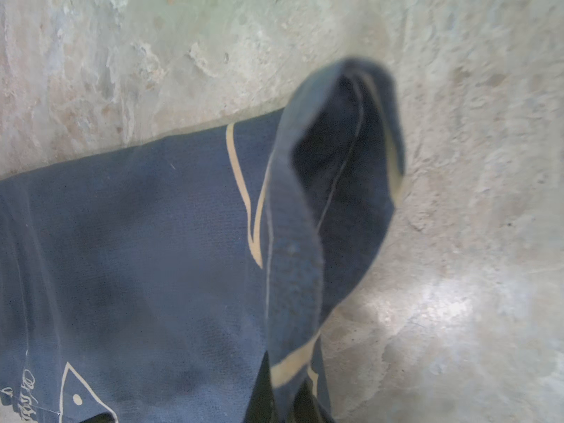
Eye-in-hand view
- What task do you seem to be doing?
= I seem to be lifting or folding a blue cloth.
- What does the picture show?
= It shows a dark blue cloth with pale line markings, partly folded up near your gripper, on a stained grey surface.
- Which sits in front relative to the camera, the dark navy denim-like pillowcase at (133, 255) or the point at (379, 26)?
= point at (379, 26)
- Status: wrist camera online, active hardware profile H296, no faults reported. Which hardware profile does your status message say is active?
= The active hardware profile is H296.
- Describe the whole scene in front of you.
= A dark blue piece of cloth with cream-coloured lines lies on a worn, mottled grey surface. One side of the cloth is lifted and folded up towards the dark gripper tips at the bottom edge of the view. A patch of light reflects off the bare surface on the right.
